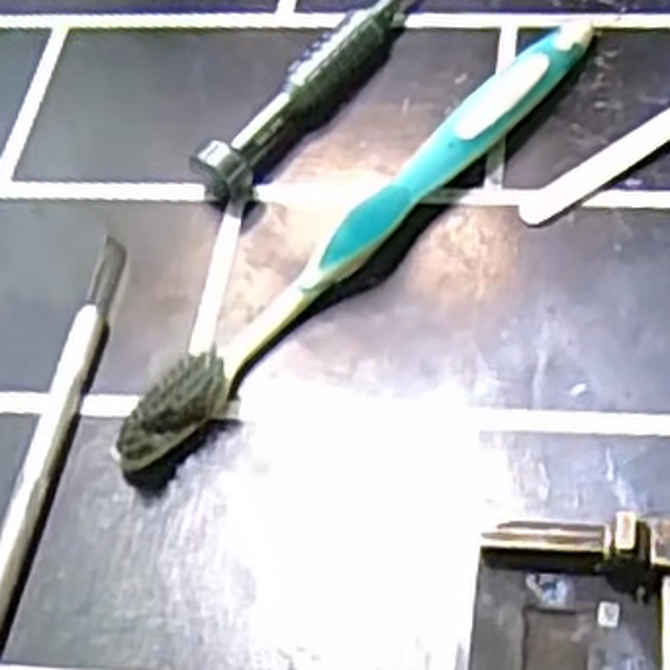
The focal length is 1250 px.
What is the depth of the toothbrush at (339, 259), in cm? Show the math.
Opposite edges: (116, 462), (593, 30)
Real size across the line of sight ~ 18.0 cm
Size in pixels = sqrt((593 - 116)**2 + (462 - 30)**2) = 644 px
Depth = focal length * real size / size in pixels = 1250 * 18.0 / 644 = 34.9 cm
